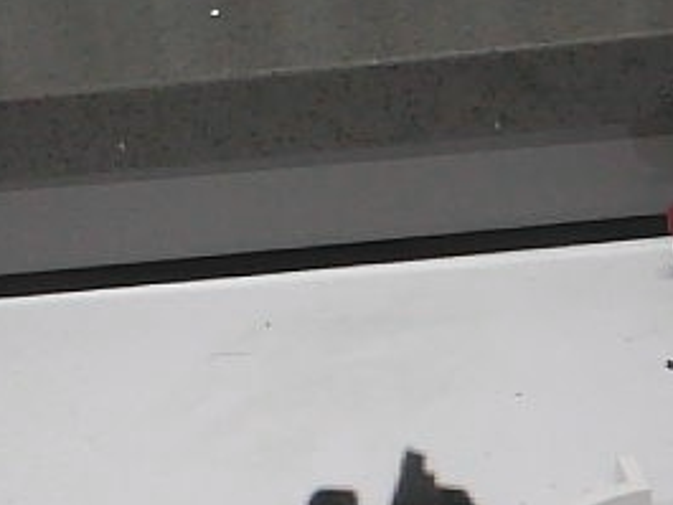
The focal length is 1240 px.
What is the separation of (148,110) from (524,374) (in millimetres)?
207

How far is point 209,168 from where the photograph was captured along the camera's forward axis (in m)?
0.57

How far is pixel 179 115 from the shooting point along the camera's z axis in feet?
1.83

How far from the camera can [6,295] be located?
604 millimetres

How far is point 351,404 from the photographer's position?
472 mm

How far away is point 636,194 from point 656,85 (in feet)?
0.17

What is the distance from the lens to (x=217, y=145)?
56.2 centimetres

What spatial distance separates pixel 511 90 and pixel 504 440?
174 mm

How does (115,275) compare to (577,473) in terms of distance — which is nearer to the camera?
(577,473)

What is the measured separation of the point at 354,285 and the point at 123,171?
0.12 meters

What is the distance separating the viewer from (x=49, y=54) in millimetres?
614

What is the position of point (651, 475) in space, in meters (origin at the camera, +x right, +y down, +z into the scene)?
(0.104, 0.074, 0.406)

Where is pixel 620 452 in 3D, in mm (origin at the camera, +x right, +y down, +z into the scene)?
(97, 69, 420)

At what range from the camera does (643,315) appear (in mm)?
503

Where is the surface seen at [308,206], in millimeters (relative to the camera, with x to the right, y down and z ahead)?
(-13, -21, 576)

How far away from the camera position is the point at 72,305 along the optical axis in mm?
579

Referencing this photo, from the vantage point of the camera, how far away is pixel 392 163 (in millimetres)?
563

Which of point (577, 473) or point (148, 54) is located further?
point (148, 54)

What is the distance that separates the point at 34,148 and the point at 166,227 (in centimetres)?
6.8

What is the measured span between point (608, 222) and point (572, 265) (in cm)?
3.7
